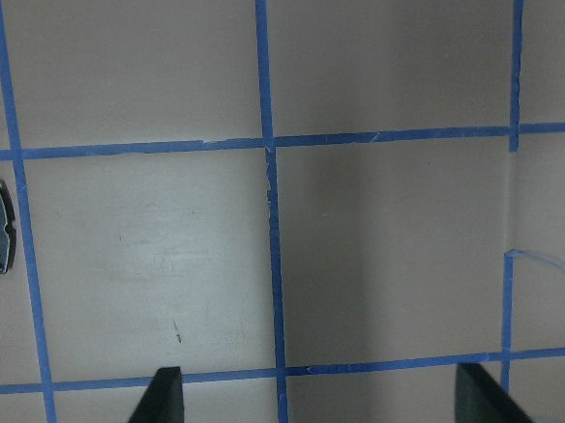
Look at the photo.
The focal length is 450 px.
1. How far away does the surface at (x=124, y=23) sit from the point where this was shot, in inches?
16.2 inches
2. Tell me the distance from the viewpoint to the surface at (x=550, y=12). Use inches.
16.9 inches
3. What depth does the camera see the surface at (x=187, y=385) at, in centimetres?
46.8 centimetres
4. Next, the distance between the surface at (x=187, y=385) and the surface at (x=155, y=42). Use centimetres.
34.4 centimetres
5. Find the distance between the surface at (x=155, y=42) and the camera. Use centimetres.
41.6 centimetres
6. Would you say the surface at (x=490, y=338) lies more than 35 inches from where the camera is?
No
